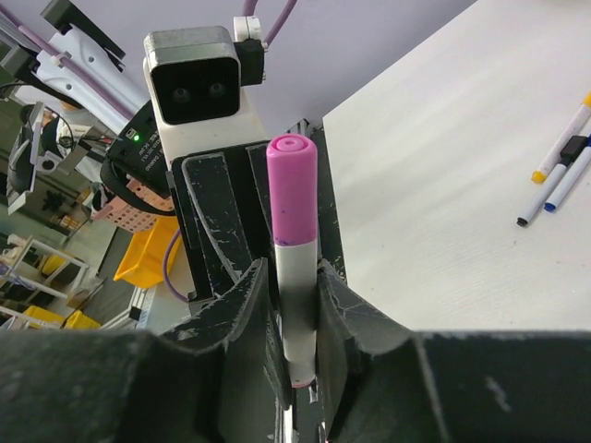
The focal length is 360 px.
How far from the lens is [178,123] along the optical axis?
0.635 feet

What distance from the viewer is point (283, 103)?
0.78 metres

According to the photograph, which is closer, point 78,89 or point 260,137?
point 260,137

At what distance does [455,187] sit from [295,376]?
1.162 feet

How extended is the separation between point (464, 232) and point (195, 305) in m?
0.30

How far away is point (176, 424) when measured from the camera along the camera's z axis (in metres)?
0.04

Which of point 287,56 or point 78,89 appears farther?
point 287,56

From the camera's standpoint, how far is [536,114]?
15.87 inches

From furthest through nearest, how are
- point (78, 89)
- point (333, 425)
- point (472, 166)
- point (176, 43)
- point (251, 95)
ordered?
1. point (251, 95)
2. point (472, 166)
3. point (78, 89)
4. point (176, 43)
5. point (333, 425)

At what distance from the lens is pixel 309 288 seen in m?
0.12

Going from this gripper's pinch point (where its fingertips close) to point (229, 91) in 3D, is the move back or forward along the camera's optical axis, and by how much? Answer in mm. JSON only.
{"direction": "forward", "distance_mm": 37}

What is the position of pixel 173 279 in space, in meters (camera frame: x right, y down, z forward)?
(-0.274, 0.127, 0.808)

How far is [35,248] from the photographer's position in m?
4.22

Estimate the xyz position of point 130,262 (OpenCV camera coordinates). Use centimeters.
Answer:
(-39.8, 9.6, 86.7)

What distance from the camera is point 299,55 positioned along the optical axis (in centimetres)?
70.3

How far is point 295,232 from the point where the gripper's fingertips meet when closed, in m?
0.04

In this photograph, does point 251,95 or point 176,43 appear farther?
point 251,95

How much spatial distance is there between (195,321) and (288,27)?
0.70 m

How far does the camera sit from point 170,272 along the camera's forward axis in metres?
0.84

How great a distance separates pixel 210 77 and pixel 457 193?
0.34 m

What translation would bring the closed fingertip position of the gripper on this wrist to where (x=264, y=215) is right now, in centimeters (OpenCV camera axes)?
(-1.3, -2.0, 2.9)

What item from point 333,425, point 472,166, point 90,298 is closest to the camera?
point 333,425

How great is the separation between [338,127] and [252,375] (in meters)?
0.65

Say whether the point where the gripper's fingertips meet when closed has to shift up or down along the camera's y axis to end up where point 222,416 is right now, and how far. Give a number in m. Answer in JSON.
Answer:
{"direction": "down", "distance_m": 0.017}

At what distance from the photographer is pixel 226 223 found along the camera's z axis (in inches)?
6.80

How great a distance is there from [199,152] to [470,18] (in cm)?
60.7

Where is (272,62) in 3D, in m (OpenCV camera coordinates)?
(-0.045, -0.318, 0.711)
